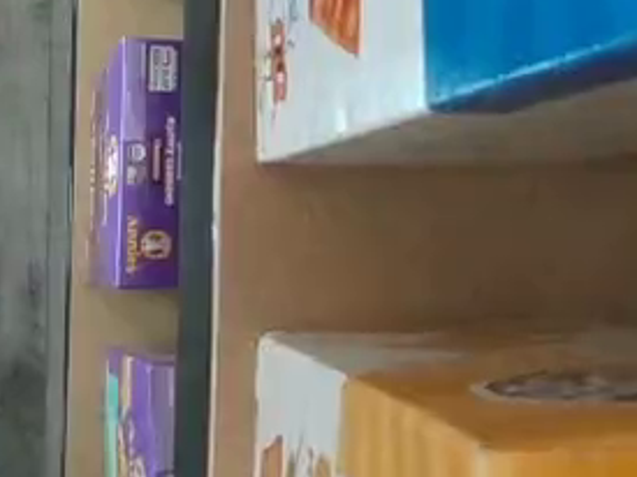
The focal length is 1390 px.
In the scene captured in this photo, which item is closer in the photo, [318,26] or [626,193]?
[318,26]

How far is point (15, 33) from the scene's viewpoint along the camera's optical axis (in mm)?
1024

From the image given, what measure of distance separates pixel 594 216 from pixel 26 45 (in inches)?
29.57

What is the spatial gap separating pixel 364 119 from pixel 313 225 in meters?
0.100

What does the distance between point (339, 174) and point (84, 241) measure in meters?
0.645

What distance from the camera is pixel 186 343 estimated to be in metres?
0.375

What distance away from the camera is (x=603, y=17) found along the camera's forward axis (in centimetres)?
13.6

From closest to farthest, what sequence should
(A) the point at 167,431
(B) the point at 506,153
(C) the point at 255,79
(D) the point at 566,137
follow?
1. (D) the point at 566,137
2. (B) the point at 506,153
3. (C) the point at 255,79
4. (A) the point at 167,431

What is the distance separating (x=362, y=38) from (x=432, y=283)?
0.116 meters

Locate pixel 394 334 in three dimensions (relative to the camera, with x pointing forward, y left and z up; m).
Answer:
(0.317, -0.017, -0.022)

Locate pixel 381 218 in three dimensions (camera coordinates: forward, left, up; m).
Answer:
(0.330, -0.015, 0.005)

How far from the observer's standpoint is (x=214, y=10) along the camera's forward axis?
36.2 centimetres

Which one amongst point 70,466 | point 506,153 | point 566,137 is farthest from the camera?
point 70,466

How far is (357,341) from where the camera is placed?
295 millimetres

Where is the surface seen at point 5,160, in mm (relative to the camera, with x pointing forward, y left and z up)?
(1021, 224, 56)

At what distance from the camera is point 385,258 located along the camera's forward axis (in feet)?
1.083

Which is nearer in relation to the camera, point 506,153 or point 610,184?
point 506,153

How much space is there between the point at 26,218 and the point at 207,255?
27.21 inches

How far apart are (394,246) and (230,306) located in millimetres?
41

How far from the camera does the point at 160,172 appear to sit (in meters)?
0.769

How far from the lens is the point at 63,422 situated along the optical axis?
98.4cm

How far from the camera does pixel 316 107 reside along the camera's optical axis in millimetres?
262

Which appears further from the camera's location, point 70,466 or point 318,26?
point 70,466
